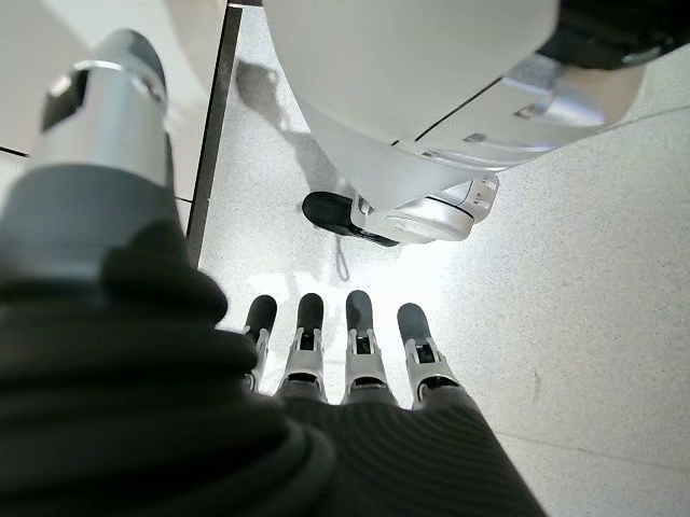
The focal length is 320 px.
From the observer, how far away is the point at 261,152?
0.583 metres

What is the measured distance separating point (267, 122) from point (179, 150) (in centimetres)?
17.5

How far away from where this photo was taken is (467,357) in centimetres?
53.6

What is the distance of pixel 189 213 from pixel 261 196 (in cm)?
13.0

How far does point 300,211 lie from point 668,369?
0.663m

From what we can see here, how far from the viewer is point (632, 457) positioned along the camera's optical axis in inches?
19.84

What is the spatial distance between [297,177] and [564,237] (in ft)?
1.504

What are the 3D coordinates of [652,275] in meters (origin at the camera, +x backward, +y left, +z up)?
(-0.497, -0.540, -0.020)

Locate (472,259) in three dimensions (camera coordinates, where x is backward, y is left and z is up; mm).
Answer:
(-534, -263, 6)

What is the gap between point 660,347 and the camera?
49.6 centimetres

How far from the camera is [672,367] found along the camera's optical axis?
0.494 m

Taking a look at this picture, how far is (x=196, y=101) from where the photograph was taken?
50.2 cm

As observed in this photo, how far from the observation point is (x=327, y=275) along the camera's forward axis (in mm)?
580

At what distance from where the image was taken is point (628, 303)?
1.648ft

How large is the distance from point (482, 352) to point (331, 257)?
0.301 m

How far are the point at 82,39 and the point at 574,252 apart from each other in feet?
2.329

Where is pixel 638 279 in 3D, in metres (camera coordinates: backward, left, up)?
(-0.500, -0.518, -0.027)

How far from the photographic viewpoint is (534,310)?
20.52 inches
